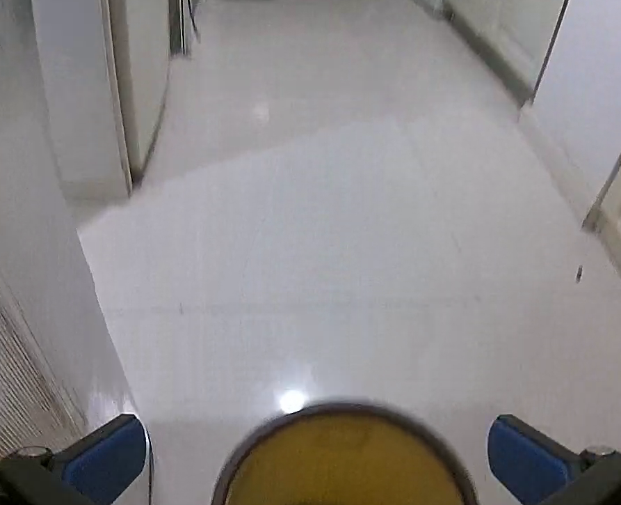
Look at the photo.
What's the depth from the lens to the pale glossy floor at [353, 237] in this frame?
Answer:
The picture puts the pale glossy floor at [353, 237] at a depth of 1.043m.
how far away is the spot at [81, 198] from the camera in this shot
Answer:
In this image, the depth of the spot at [81, 198] is roughly 1.042m.
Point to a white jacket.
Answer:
No white jacket in view, so I can't say.
